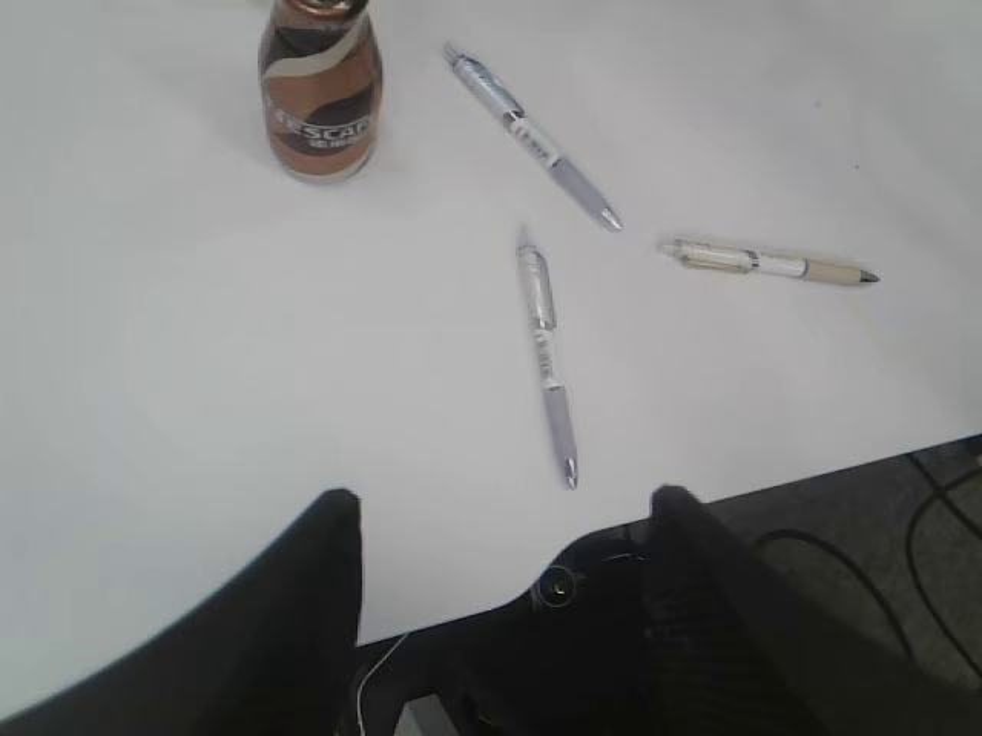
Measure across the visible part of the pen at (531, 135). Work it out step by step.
Real size ≈ 15.1 cm
Edges: (446, 44), (618, 230)
Size in pixels = √((618 − 446)² + (230 − 44)²) = 253 px
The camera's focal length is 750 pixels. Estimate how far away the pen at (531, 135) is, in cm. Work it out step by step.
Distance = focal length × real size / size in pixels = 750 × 15.1 / 253 = 44.8 cm
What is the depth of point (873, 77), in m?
0.52
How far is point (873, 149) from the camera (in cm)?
51.0
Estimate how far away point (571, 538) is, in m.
0.41
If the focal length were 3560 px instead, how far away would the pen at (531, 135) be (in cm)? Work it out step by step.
Distance = focal length × real size / size in pixels = 3560 × 15.1 / 253 = 212.5 cm
